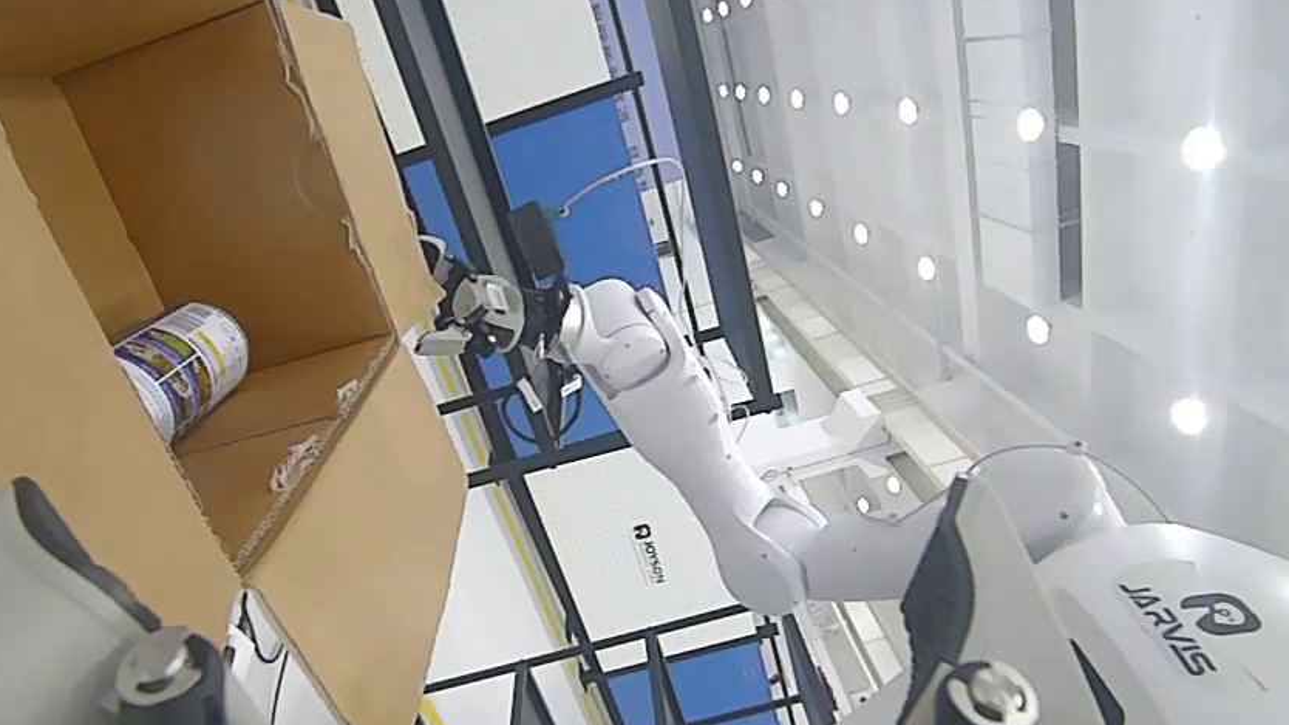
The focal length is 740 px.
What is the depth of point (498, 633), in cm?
295.2
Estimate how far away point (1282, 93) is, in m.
3.39
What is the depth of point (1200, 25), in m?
3.62
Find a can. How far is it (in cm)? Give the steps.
Location: (183, 370)
Edges: (162, 316), (216, 406)
Apparent size = sqrt((216 - 162)^2 + (406 - 316)^2) = 105 px
Actual size: about 6.0 cm
Distance from the camera = focal length * actual size / apparent size = 740 * 6.0 / 105 = 42.3 cm
